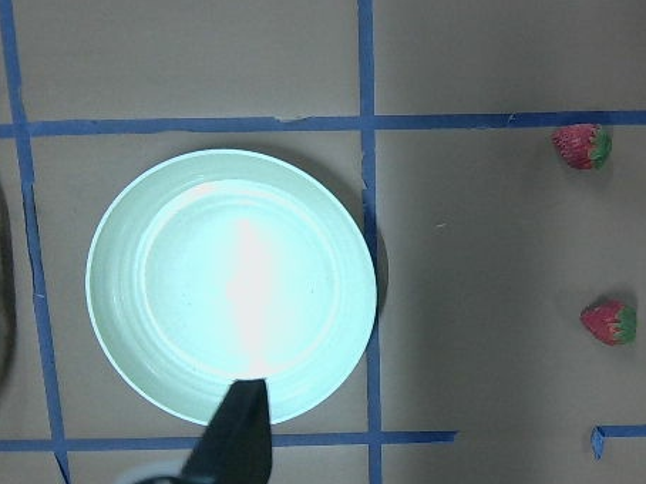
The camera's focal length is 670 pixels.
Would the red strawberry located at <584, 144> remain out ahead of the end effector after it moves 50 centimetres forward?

no

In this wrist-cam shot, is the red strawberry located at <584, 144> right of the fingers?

yes

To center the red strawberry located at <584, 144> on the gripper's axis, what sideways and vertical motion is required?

right 8.9 centimetres, up 3.9 centimetres

